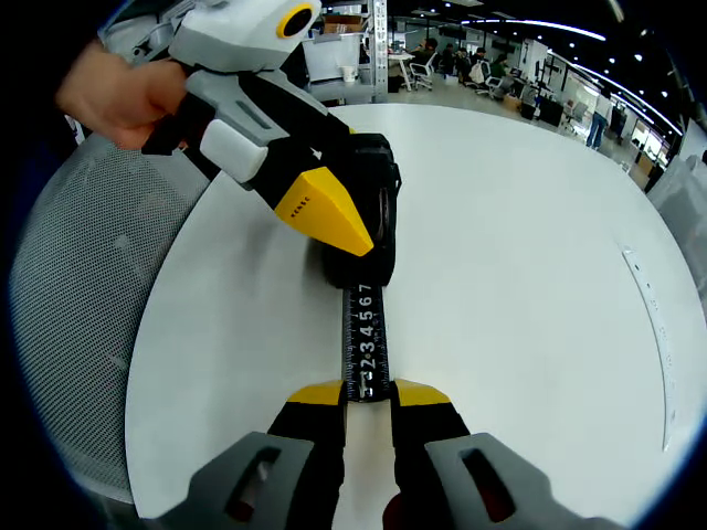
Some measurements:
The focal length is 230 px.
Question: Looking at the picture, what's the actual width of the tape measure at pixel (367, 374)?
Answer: The span of the tape measure at pixel (367, 374) from edge to edge is 2.5 centimeters.

